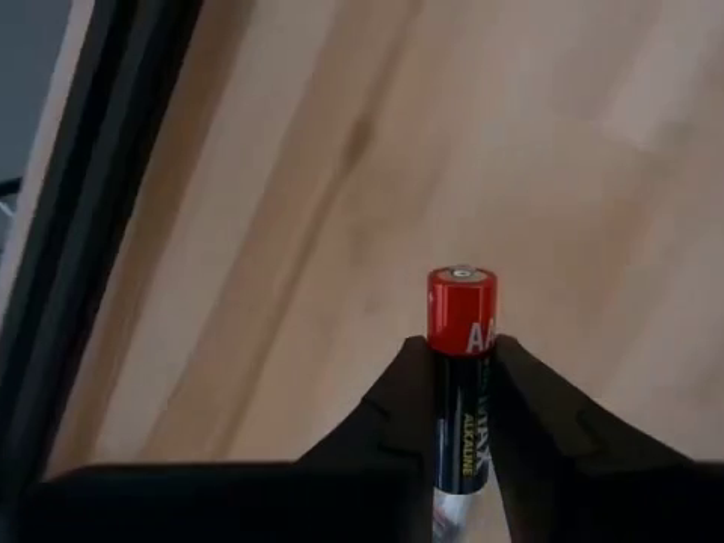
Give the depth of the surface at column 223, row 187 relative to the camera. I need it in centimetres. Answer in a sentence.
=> From the lens, the surface at column 223, row 187 is about 18.0 centimetres away.
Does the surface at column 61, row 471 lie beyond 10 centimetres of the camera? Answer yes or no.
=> yes
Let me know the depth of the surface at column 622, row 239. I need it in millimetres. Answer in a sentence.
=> Relative to the camera, the surface at column 622, row 239 sits at a depth of 157 millimetres.
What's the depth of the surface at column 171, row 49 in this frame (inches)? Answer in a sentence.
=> The depth of the surface at column 171, row 49 is 6.7 inches.
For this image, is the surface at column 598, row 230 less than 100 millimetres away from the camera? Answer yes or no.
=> no
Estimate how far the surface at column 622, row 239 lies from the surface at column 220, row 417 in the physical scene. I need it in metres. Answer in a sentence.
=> A string stretched from the surface at column 220, row 417 to the surface at column 622, row 239 would measure 0.165 metres.
